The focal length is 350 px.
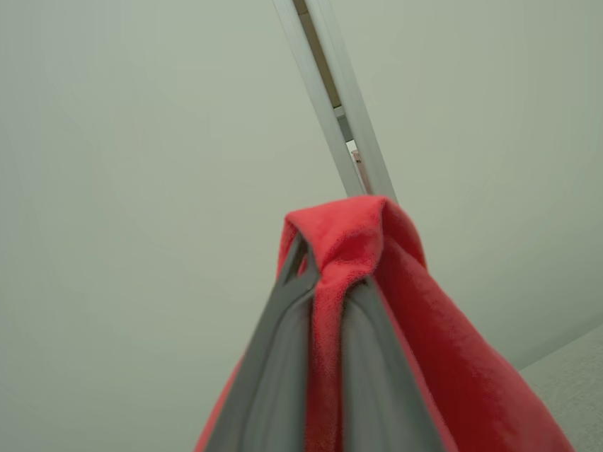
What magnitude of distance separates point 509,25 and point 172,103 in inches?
24.39

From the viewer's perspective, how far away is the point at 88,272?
579 mm

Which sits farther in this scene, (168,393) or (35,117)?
(168,393)

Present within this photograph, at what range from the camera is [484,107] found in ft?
2.031

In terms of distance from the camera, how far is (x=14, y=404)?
594mm

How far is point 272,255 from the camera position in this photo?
24.28 inches

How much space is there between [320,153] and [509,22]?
0.432m

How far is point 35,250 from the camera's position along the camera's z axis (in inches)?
22.16

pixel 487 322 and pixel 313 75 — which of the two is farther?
pixel 487 322

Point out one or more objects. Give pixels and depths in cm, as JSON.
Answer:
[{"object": "plain pale wall", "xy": [37, 182], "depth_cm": 54.8}]

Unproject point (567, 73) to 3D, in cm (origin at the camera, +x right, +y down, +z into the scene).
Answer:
(51.6, -29.7, 62.9)

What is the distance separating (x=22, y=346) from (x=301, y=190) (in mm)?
538

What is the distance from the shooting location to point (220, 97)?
22.30 inches

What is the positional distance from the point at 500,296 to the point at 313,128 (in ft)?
1.630

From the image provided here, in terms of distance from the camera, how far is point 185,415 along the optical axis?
63.9cm

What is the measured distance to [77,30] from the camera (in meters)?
0.523

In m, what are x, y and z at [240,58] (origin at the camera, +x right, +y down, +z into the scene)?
(-0.100, -0.277, 0.561)
